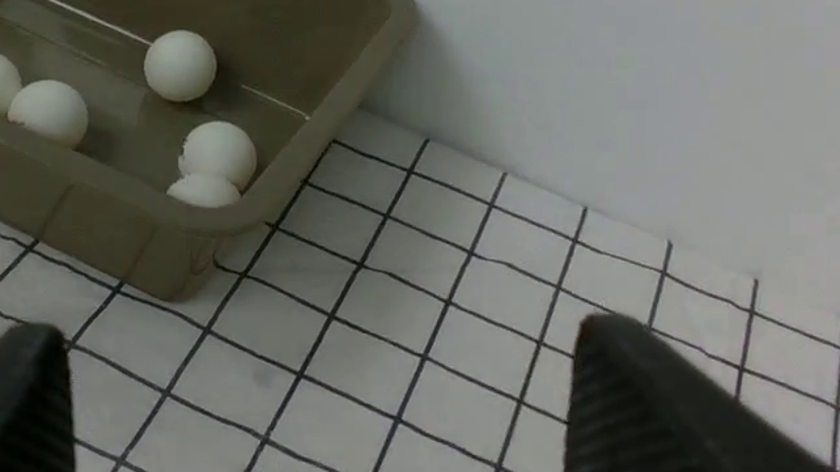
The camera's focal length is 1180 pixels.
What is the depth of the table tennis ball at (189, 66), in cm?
65.6
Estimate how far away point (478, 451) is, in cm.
52.2
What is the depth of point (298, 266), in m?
0.59
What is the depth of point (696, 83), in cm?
59.4
